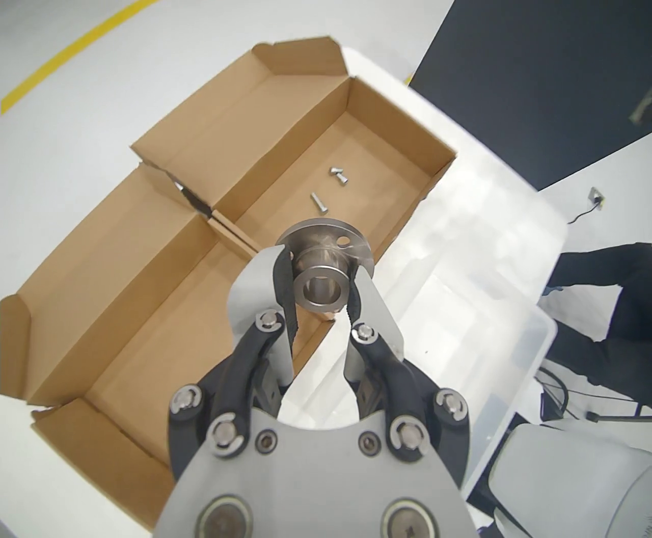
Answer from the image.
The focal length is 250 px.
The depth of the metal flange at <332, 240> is 0.13 m.
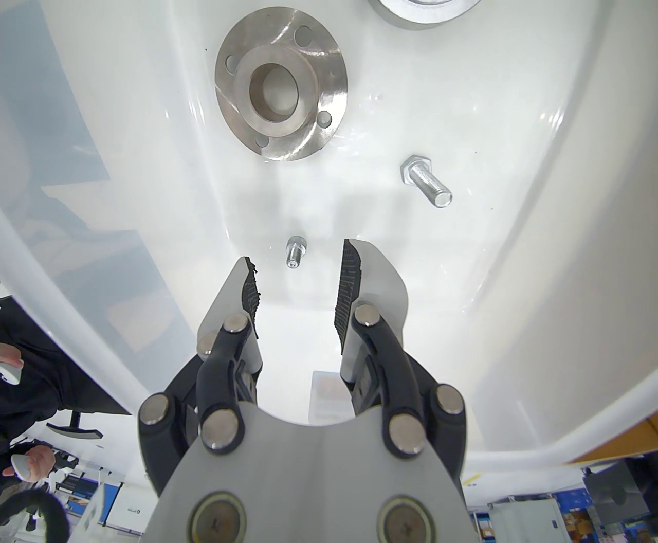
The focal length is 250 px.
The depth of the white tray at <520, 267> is 0.15 m.
